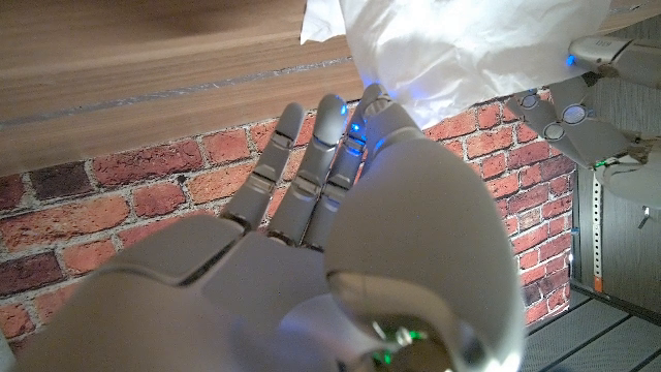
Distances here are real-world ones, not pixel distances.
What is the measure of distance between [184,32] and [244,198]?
120 mm

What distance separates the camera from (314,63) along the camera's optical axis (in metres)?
0.26

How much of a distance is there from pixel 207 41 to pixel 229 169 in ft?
1.18

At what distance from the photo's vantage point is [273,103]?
384 millimetres

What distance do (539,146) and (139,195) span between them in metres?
1.10

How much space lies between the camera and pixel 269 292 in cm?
5.9

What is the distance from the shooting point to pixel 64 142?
0.984 feet

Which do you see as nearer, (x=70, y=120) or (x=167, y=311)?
(x=167, y=311)

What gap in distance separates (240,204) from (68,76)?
7.01 inches

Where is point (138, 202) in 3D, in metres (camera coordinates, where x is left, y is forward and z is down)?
(0.390, 0.457, 0.014)

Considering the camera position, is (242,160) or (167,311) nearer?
(167,311)

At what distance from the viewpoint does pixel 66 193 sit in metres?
0.42

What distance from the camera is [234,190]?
502 mm

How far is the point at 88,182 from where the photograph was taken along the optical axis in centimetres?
43.2

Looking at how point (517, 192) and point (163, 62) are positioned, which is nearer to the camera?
point (163, 62)

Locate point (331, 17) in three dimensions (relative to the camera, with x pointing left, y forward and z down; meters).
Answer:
(0.003, 0.168, -0.120)

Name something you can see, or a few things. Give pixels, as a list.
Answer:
- tissue (466,47)

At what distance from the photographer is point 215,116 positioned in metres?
0.36
